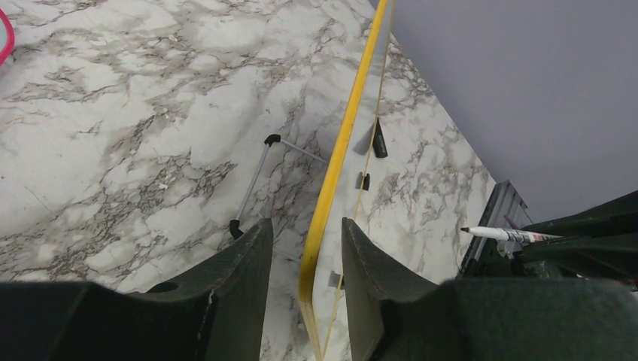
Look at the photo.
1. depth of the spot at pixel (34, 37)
Around 32.7 centimeters.
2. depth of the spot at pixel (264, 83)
Around 48.1 centimeters.
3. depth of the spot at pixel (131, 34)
Around 38.7 centimeters.
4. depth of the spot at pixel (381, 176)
Around 55.9 centimeters.
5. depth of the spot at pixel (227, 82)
Around 44.3 centimeters.
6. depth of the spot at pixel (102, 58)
Around 35.8 centimeters.
